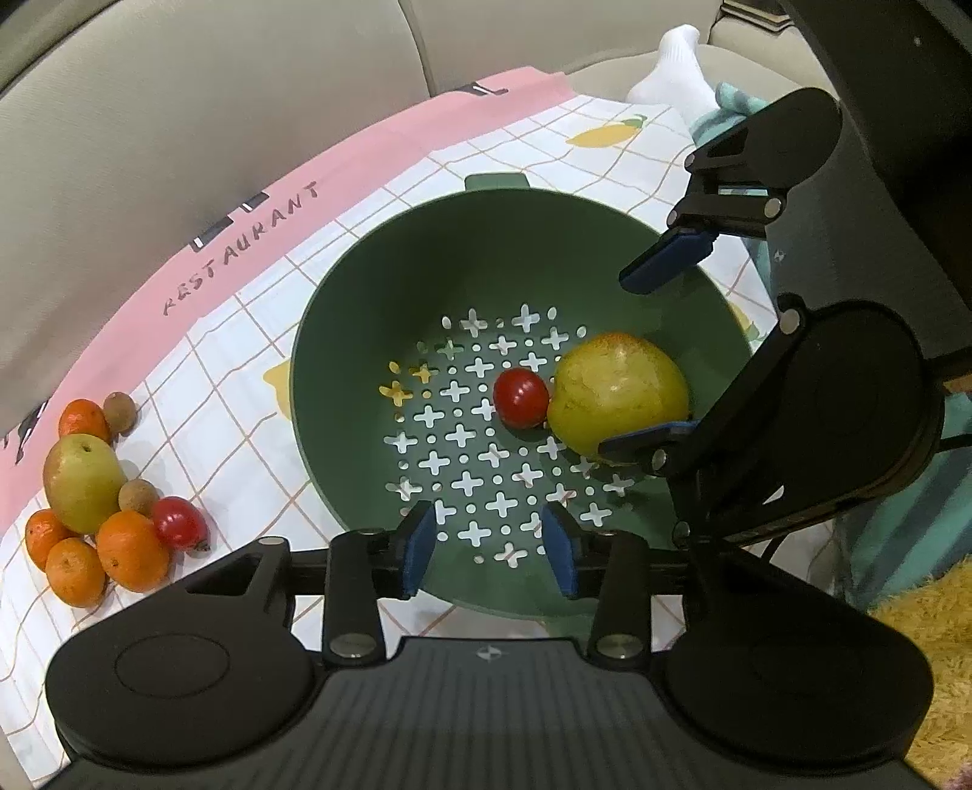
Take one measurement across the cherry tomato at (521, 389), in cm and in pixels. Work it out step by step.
Physical span ≈ 3.1 cm
Edges: (521, 367), (521, 428)
Span in pixels = 428 − 367 = 61 px
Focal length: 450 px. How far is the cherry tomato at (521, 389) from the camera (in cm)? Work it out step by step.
Depth = focal length × physical span ÷ span in pixels = 450 × 3.1 ÷ 61 = 22.9 cm
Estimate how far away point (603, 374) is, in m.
0.196
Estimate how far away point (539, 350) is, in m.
0.267
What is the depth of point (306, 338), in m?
0.175
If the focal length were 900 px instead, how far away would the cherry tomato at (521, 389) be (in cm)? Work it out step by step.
Depth = focal length × physical span ÷ span in pixels = 900 × 3.1 ÷ 61 = 45.7 cm
